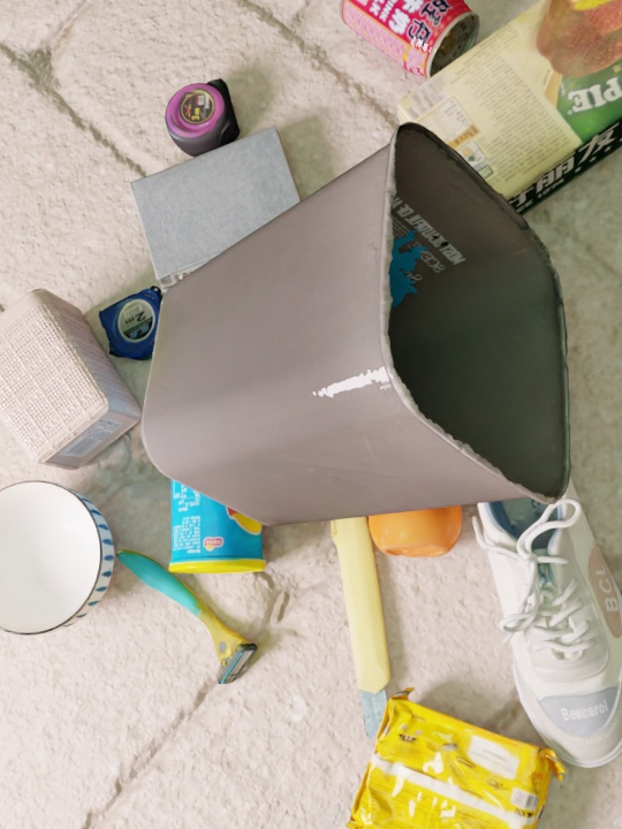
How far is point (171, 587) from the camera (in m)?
0.790
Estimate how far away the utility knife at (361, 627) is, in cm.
77.6
